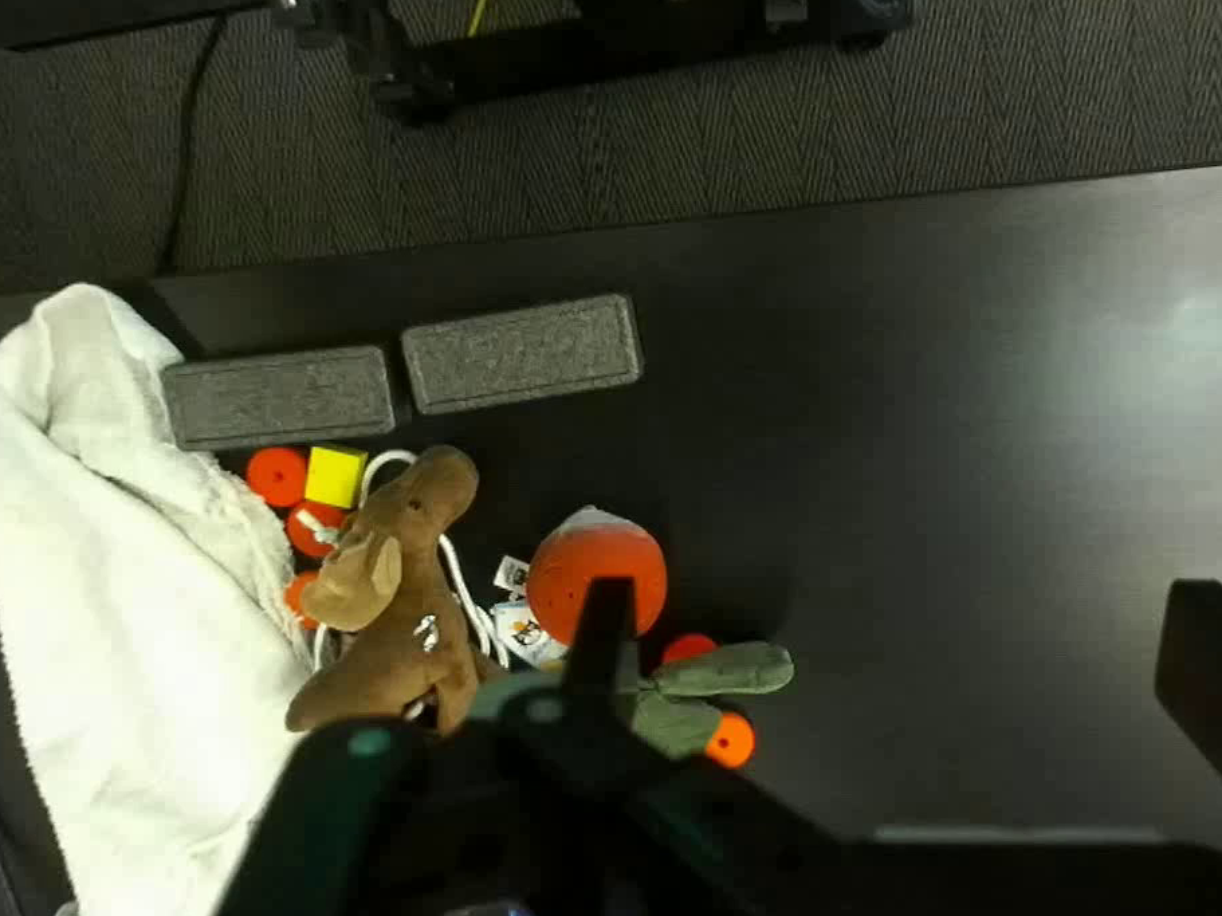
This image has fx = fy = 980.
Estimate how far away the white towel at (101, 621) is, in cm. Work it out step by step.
Actual span ≈ 16.9 cm
Opposite edges: (1, 638), (280, 591)
Span in pixels = sqrt((280 - 1)^2 + (638 - 591)^2) = 283 px
Distance from the camera = focal length * actual span / span in pixels = 980 * 16.9 / 283 = 58.5 cm
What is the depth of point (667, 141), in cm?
121.5
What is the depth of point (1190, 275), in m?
0.543
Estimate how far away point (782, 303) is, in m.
0.556
